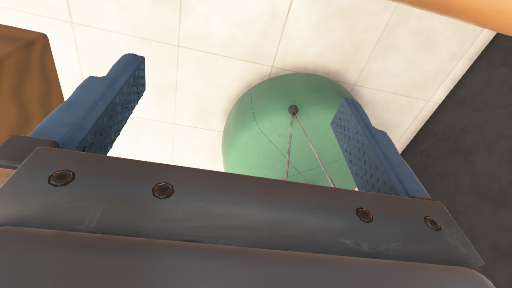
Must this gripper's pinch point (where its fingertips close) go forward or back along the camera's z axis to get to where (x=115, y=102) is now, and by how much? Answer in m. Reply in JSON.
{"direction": "back", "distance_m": 0.046}

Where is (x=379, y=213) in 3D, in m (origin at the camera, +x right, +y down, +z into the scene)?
(0.033, 0.019, 0.069)

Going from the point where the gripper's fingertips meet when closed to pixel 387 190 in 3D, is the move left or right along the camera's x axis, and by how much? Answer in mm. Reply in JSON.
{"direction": "right", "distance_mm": 57}

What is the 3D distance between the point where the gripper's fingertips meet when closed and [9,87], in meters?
0.226

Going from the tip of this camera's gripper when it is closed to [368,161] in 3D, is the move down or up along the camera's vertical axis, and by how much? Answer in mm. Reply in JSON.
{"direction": "down", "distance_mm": 37}

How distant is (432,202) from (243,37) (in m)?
0.797

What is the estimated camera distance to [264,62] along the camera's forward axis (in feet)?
2.776

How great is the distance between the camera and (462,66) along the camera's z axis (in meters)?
0.878

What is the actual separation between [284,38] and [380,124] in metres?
0.522

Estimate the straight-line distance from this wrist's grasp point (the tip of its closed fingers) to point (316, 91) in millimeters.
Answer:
649

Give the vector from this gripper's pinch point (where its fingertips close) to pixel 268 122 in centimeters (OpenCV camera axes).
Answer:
(4.1, -3.2, 59.4)

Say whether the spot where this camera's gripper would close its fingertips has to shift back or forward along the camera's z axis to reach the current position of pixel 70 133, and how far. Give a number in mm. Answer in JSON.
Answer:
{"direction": "back", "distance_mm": 68}

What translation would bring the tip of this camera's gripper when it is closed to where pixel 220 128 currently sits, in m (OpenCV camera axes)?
(-0.133, -0.031, 0.862)

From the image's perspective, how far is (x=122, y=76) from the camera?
0.375 feet

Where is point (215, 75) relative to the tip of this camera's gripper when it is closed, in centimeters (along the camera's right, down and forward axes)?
(-13.0, -19.9, 72.0)

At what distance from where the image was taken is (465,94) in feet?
2.880

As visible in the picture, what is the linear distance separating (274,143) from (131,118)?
55.7 centimetres

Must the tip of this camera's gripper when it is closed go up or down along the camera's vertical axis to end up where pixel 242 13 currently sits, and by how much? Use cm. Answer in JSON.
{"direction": "up", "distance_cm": 34.6}

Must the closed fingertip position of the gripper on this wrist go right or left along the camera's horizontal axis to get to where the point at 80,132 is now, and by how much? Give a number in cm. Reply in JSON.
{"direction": "left", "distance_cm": 5.1}

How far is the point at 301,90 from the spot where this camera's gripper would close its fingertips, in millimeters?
638
